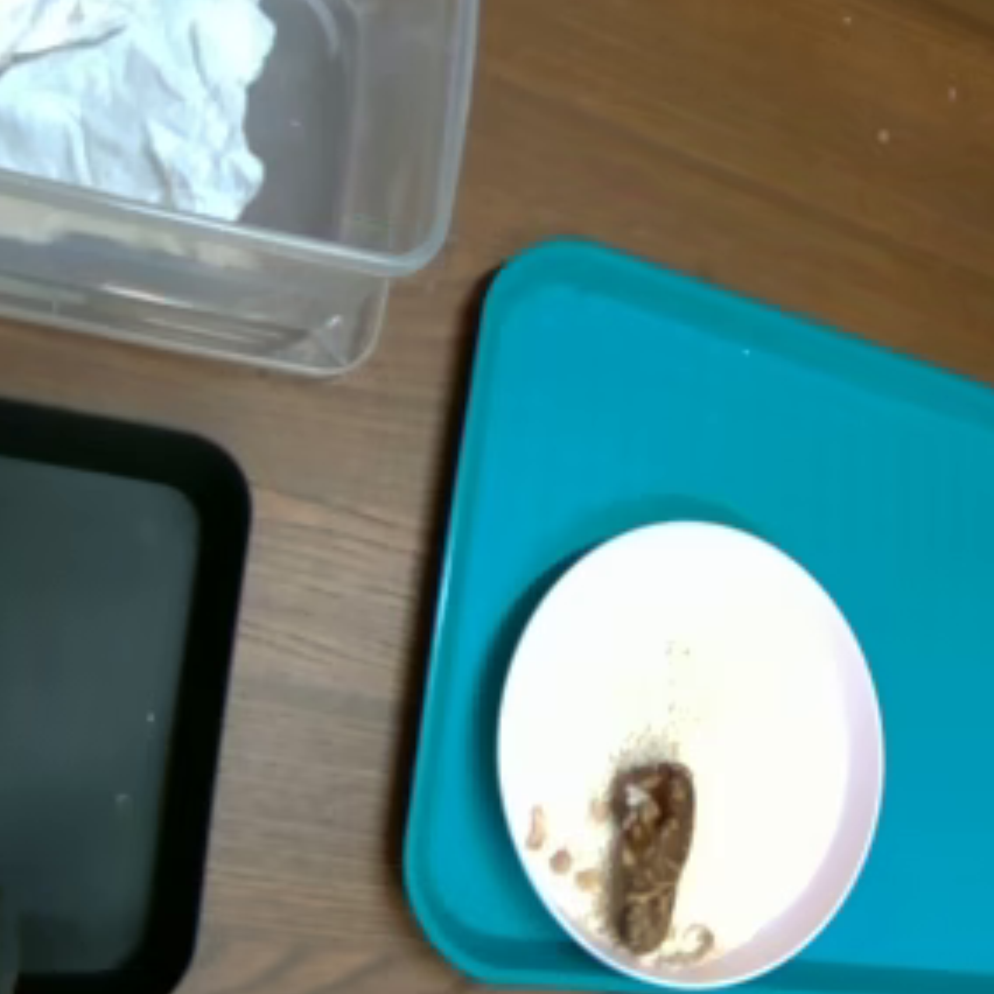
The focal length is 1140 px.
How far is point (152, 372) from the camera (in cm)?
41.4
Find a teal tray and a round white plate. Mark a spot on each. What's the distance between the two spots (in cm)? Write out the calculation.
Teal tray: at (677, 404), depth: about 51.5 cm
Round white plate: at (684, 663), depth: about 48.1 cm
Gap in the image plane: about 11.2 cm
Depth gap = 51.5 - 48.1 = 3.4 cm
Straight-line distance = sqrt(gap in the image plane^2 + depth gap^2) = sqrt(11.2^2 + 3.4^2) = 11.7 cm
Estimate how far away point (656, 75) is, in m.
0.549
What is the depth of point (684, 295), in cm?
51.6
